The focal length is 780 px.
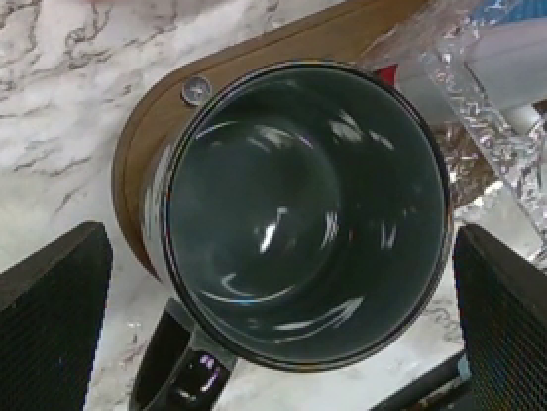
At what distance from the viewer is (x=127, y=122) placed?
29.8 cm

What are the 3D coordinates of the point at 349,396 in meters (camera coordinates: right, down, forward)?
(0.035, 0.085, 0.355)

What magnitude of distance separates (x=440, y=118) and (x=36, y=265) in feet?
0.549

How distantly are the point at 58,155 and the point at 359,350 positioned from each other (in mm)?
154

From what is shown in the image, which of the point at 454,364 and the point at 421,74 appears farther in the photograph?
the point at 454,364

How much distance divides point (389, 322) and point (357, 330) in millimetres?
11

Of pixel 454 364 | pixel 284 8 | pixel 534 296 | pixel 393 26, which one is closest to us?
pixel 534 296

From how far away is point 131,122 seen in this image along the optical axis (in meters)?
0.298

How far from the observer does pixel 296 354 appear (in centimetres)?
22.9

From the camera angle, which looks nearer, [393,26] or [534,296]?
[534,296]

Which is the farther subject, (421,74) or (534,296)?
(421,74)

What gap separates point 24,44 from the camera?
12.26 inches

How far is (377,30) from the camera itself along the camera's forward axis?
326 millimetres

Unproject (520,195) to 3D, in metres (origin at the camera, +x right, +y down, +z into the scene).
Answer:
(0.082, -0.003, 0.254)

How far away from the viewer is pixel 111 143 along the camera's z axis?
1.057ft

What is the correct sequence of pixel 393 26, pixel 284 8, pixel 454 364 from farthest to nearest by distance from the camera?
1. pixel 454 364
2. pixel 284 8
3. pixel 393 26

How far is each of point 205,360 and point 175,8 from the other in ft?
0.539

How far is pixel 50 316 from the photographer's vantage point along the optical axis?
0.117 meters

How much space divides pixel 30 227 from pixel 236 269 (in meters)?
0.085

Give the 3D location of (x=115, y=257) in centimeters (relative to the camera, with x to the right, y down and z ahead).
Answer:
(-6.4, 2.1, 32.4)

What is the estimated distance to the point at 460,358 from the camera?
0.375 meters

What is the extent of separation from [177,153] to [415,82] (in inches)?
3.40

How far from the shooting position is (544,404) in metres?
0.093
